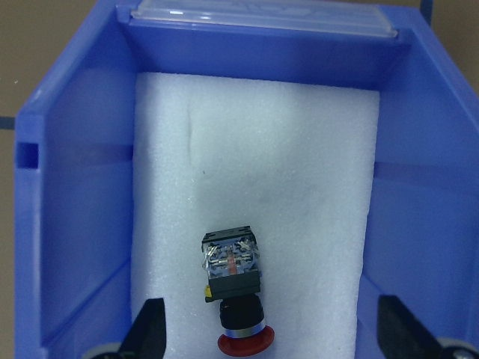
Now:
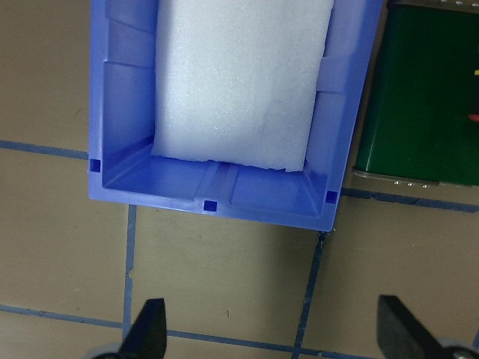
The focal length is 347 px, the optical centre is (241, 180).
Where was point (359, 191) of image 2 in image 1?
out of view
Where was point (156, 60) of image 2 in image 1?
[132, 296]
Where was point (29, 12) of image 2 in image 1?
out of view
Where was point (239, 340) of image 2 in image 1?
out of view
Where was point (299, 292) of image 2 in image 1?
out of view
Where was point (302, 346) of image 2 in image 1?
out of view
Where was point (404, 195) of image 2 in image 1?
out of view
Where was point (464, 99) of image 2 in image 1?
out of view
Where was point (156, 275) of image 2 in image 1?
out of view
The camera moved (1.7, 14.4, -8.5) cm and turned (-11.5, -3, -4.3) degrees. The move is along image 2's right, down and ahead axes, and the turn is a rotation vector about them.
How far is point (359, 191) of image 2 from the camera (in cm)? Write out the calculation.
In image 1: out of view, so can't triangulate
Depth by eye ≈ 40.6 cm
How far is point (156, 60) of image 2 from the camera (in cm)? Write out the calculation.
In image 1: (132, 296)
Lens distortion: small
With the camera's turn undone = (132, 296) rotated by (11.5, 3, 4.3) degrees = (150, 214)
Parallax in y = 214 - 60 = 154 px
Pixels from centre = 214 - 180 = 34 px
Depth = (focal length × move down - pixels from centre × move ahead) / parallax = (347 × 14.4 - 34 × (-8.5)) / 154 = (4996.8 - (-289)) / 154 = 5285.8 / 154 = 34.3 cm
